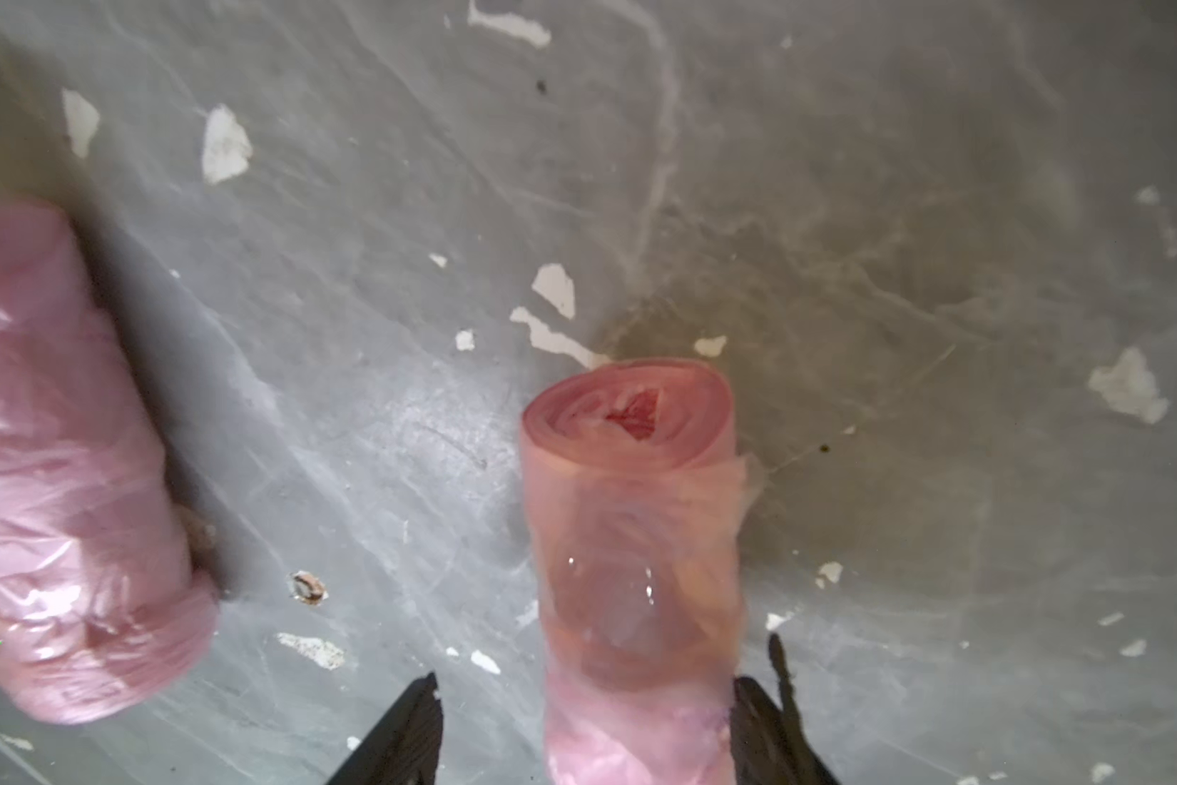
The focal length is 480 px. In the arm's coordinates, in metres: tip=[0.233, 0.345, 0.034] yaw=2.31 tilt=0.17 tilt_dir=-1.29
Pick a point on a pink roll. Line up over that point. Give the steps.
Pink roll: pixel (18, 450)
Where the gripper would land: (575, 705)
Error right in the image: about -0.103 m
Error up in the image: about 0.046 m
Image right, in the arm's axes = (cos(yaw), sin(yaw)) = (cos(2.31), sin(2.31)) = (-0.674, 0.739)
Image up, in the arm's axes = (-sin(yaw), cos(yaw)) = (-0.739, -0.674)
Move = error right * image right + error up * image up = -0.103 * (-0.674, 0.739) + 0.046 * (-0.739, -0.674) = (0.035, -0.107) m
Target = tip + move = (0.233, 0.345) + (0.035, -0.107) = (0.268, 0.238) m
Length of the move = sqrt(0.035^2 + (-0.107)^2) = 0.113 m
Lined up to begin with (within 0.02 m)? 0.113 >= 0.02, so no
